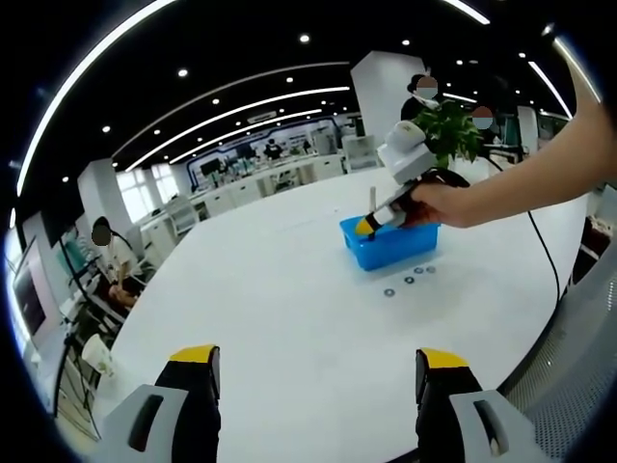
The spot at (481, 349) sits 15.7 cm from the camera.
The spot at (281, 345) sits 24.2 cm from the camera.
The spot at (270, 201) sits 98.0 cm from the camera.
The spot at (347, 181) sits 97.7 cm from the camera.
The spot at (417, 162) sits 21.9 cm from the camera.
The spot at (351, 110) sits 467.0 cm from the camera.
